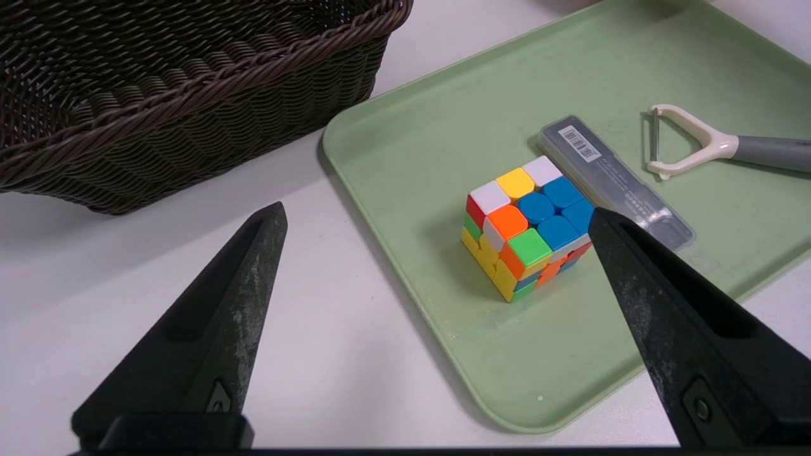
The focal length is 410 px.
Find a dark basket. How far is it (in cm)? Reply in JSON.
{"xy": [142, 106], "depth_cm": 21.9}
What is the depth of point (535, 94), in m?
0.345
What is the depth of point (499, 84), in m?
0.353
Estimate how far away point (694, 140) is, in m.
0.312
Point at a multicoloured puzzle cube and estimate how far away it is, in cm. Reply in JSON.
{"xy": [524, 230], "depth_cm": 21.9}
